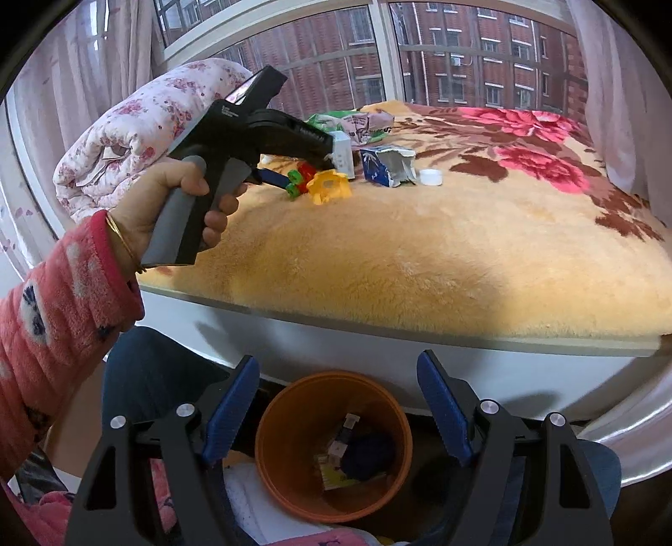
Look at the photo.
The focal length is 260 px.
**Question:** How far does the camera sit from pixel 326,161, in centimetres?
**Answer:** Close to 25.5cm.

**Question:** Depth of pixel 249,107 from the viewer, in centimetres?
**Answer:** I'd estimate 16.1cm.

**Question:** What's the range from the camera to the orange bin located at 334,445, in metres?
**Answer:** Around 0.444m.

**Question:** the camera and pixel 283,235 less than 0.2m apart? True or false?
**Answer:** False.

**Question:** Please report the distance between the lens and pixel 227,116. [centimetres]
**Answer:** I'd say 14.3cm.

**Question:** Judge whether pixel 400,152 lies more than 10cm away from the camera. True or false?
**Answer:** True.

